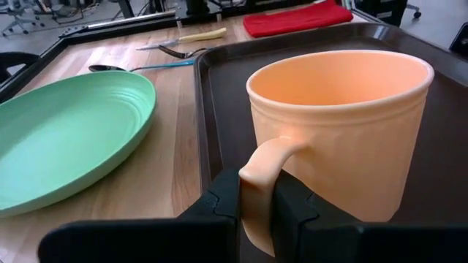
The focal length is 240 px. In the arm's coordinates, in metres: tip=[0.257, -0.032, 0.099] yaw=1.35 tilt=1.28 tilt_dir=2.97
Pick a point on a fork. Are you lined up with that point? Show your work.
Fork: at (179, 55)
Where the gripper would land if lowered straight down: (257, 174)
Error right in the picture ≈ -0.137 m
Error up in the picture ≈ 0.411 m
Picture right, in the arm's axes = (cos(yaw), sin(yaw)) = (cos(1.35), sin(1.35)) = (0.219, 0.976)
Picture up, in the arm's axes = (-sin(yaw), cos(yaw)) = (-0.976, 0.219)
Move = error right · picture right + error up · picture up = -0.137 · (0.219, 0.976) + 0.411 · (-0.976, 0.219) = (-0.431, -0.044) m
Goal = tip + move = (0.257, -0.032) + (-0.431, -0.044) = (-0.174, -0.076) m
Distance to move = √((-0.431)² + (-0.044)²) = 0.433 m
Lined up (within 0.02 m)? 0.433 ≥ 0.02, so no
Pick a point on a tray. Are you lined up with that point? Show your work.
Tray: at (436, 190)
Where the gripper would land if lowered straight down: (257, 174)
Error right in the picture ≈ 0.151 m
Error up in the picture ≈ 0.057 m, ignoring height (the point only appears below the landing spot because of the viewpoint)
Picture right, in the arm's axes = (cos(yaw), sin(yaw)) = (cos(1.35), sin(1.35)) = (0.219, 0.976)
Picture up, in the arm's axes = (-sin(yaw), cos(yaw)) = (-0.976, 0.219)
Move = error right · picture right + error up · picture up = 0.151 · (0.219, 0.976) + 0.057 · (-0.976, 0.219) = (-0.023, 0.160) m
Goal = tip + move = (0.257, -0.032) + (-0.023, 0.160) = (0.234, 0.128) m
Distance to move = √((-0.023)² + 0.160²) = 0.162 m
Lined up (within 0.02 m)? 0.162 ≥ 0.02, so no
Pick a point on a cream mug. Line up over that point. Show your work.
Cream mug: at (361, 119)
Where the gripper would land if lowered straight down: (257, 174)
Error right in the picture ≈ 0.043 m
Error up in the picture ≈ 0.000 m
Picture right, in the arm's axes = (cos(yaw), sin(yaw)) = (cos(1.35), sin(1.35)) = (0.219, 0.976)
Picture up, in the arm's axes = (-sin(yaw), cos(yaw)) = (-0.976, 0.219)
Move = error right · picture right + error up · picture up = 0.043 · (0.219, 0.976) + 0.000 · (-0.976, 0.219) = (0.009, 0.042) m
Goal = tip + move = (0.257, -0.032) + (0.009, 0.042) = (0.266, 0.010) m
Distance to move = √(0.009² + 0.042²) = 0.043 m
Lined up before the move (within 0.02 m)? 0.043 ≥ 0.02, so no
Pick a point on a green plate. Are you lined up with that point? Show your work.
Green plate: at (75, 124)
Where the gripper would land if lowered straight down: (257, 174)
Error right in the picture ≈ -0.256 m
Error up in the picture ≈ 0.203 m
Picture right, in the arm's axes = (cos(yaw), sin(yaw)) = (cos(1.35), sin(1.35)) = (0.219, 0.976)
Picture up, in the arm's axes = (-sin(yaw), cos(yaw)) = (-0.976, 0.219)
Move = error right · picture right + error up · picture up = -0.256 · (0.219, 0.976) + 0.203 · (-0.976, 0.219) = (-0.254, -0.205) m
Goal = tip + move = (0.257, -0.032) + (-0.254, -0.205) = (0.003, -0.237) m
Distance to move = √((-0.254)² + (-0.205)²) = 0.326 m
Lined up (within 0.02 m)? 0.326 ≥ 0.02, so no
